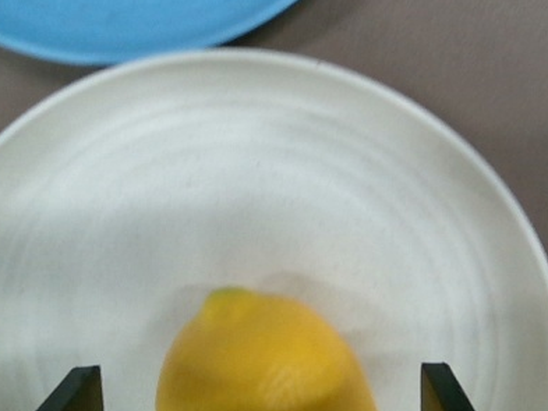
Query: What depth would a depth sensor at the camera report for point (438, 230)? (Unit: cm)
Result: Roughly 18.9 centimetres
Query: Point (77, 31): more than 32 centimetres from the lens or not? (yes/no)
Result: No
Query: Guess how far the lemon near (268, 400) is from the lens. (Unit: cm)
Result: Roughly 15.4 centimetres
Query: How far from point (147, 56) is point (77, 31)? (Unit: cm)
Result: Roughly 2.7 centimetres
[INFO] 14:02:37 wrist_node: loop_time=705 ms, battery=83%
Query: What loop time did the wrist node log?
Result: 705 ms
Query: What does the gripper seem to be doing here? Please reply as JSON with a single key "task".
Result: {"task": "picking up or placing a piece of fruit"}
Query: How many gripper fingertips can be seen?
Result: two
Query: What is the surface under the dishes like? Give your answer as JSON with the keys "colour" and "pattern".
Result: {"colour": "greyish brown", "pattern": "plain"}
